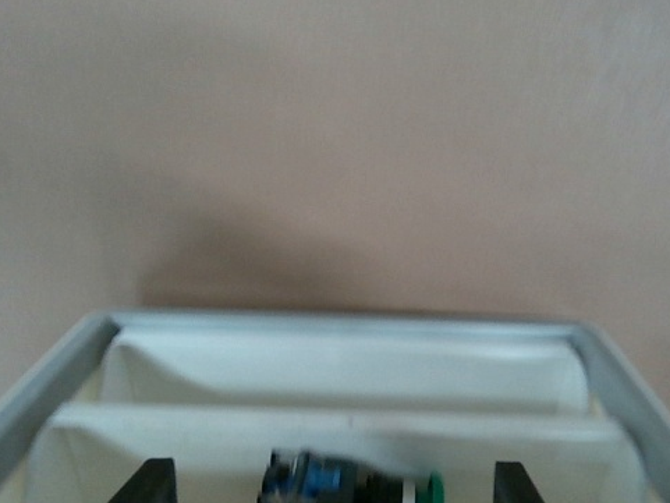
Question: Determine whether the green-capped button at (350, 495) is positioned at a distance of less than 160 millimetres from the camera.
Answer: Nope

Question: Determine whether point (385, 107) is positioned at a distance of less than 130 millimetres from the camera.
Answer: Nope

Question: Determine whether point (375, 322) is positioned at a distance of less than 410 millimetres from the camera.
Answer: Yep

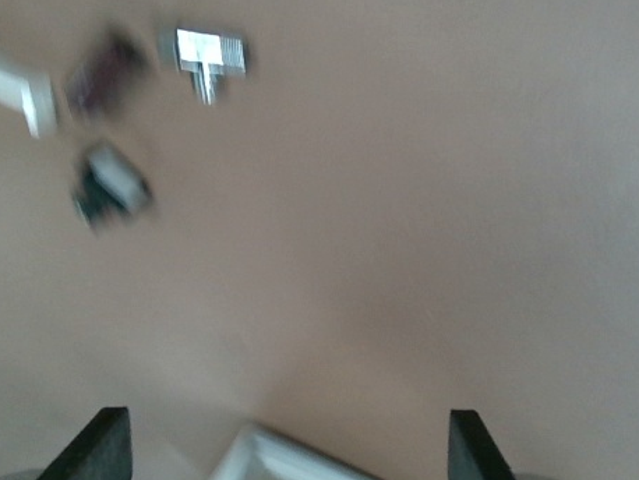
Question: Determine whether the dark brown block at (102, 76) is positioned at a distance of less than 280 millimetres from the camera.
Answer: Nope

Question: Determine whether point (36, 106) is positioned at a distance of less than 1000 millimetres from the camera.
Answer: Yep

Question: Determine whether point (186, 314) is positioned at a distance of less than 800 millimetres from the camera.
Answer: Yep

